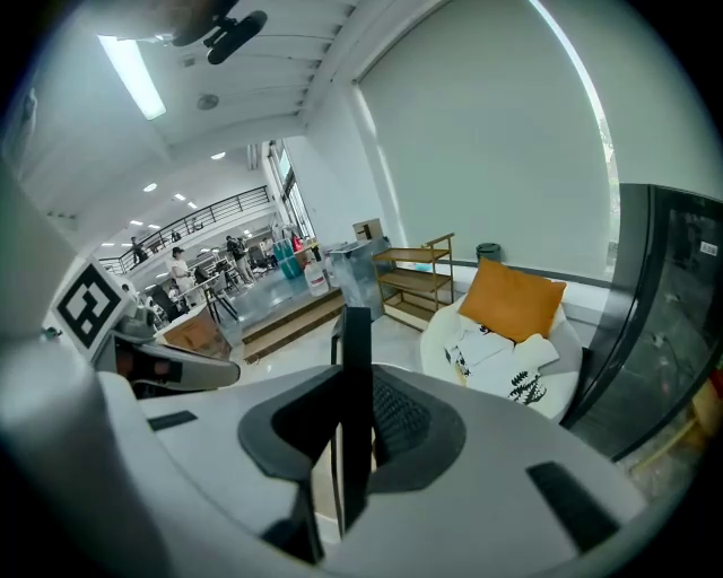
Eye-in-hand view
The surface at (x=464, y=297) is at a depth of 1.07 meters.
The vector from the surface at (x=281, y=301) to the surface at (x=365, y=125) has a length of 2.66 meters.
Of the surface at (x=281, y=301) and the surface at (x=390, y=347), the lower depth value goes to the surface at (x=390, y=347).
From the viewpoint of this photo, the surface at (x=365, y=125) is 1.38 meters away.
The surface at (x=316, y=138) is at a depth of 1.97 meters.
